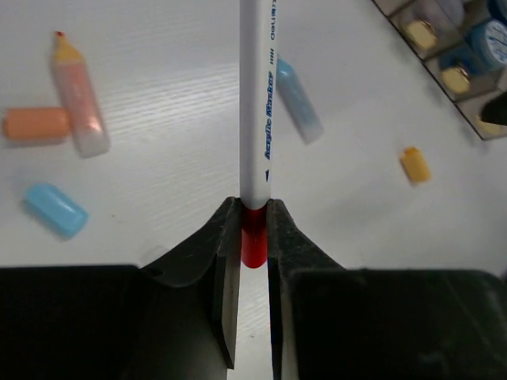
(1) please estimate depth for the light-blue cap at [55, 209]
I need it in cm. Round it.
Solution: approximately 26 centimetres
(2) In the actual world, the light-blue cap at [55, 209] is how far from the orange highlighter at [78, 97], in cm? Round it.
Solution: approximately 9 centimetres
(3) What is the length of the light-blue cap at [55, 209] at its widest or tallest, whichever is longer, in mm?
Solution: approximately 46 millimetres
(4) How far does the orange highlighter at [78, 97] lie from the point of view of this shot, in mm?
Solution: approximately 283 millimetres
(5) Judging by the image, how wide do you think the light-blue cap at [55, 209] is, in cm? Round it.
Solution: approximately 3 centimetres
